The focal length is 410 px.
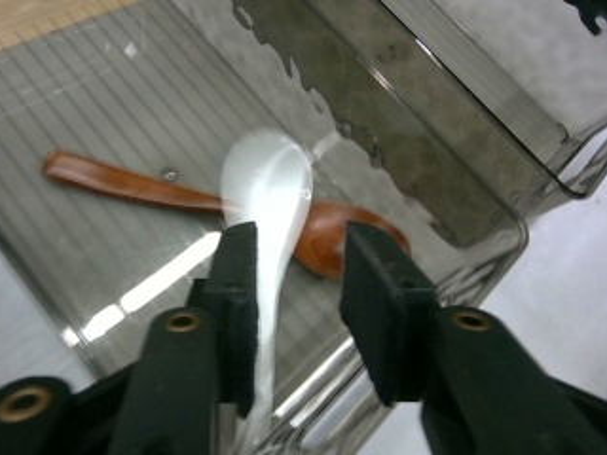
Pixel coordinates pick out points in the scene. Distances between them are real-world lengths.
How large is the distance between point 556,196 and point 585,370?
125 mm

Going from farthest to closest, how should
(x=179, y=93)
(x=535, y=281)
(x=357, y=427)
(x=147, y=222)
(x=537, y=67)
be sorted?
(x=537, y=67) → (x=535, y=281) → (x=179, y=93) → (x=147, y=222) → (x=357, y=427)

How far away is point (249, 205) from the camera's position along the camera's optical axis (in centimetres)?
20.6

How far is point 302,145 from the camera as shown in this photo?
0.788ft

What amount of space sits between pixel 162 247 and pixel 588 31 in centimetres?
29.6

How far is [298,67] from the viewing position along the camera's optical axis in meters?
0.210

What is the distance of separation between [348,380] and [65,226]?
15.2 cm

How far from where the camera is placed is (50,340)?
167mm

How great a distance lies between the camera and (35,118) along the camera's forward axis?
196 mm

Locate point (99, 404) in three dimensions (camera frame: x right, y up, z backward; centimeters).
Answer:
(-3.2, -2.8, -6.1)

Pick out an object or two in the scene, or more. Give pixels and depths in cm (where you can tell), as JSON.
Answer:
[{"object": "brown wooden spoon", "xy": [122, 181], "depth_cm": 19.3}, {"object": "white spoon", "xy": [268, 179]}]

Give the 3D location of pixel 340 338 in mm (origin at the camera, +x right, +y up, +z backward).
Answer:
(18, -56, -209)

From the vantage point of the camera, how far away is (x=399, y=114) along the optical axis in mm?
183

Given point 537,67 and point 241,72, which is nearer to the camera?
point 241,72

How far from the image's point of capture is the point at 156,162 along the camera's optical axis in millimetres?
209

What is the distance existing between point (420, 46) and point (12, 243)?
8.07 inches

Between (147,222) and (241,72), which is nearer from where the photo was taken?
(147,222)

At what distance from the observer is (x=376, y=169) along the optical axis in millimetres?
210
